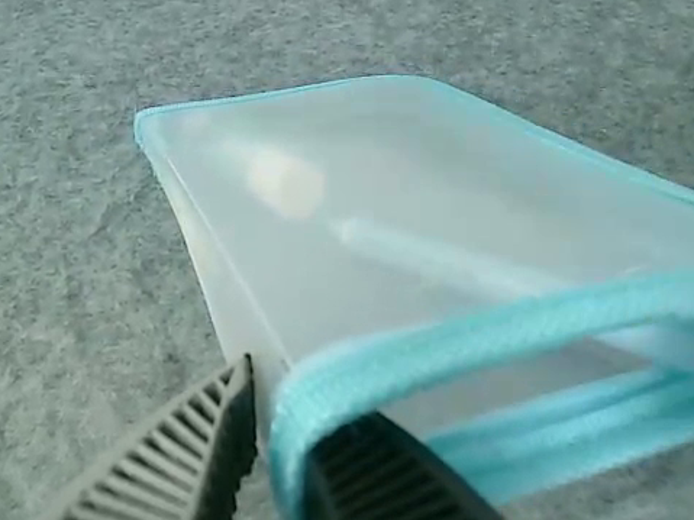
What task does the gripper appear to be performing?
The gripper appears to be grasping the edge of a pouch, possibly to open or move it.
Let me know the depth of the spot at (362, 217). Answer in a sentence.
The distance from the camera to the spot at (362, 217) is 0.219m.
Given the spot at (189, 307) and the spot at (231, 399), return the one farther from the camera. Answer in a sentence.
Of the two, the spot at (189, 307) and the spot at (231, 399), the farther is the spot at (189, 307).
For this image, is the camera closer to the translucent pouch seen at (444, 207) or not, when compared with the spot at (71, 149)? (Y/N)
Y
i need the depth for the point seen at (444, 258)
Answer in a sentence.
The point seen at (444, 258) sits 0.211m from the camera.
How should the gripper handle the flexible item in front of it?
It should hold the edge gently but securely and move slowly, so that the soft material does not slip or spill its contents.
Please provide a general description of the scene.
A translucent pouch with turquoise edging rests on a mottled grey surface, with its opening towards the camera. A pale, rounded shape and a long, light-coloured shape are faintly visible through the material. The dark, ribbed fingers of a gripper are positioned at the near edge.
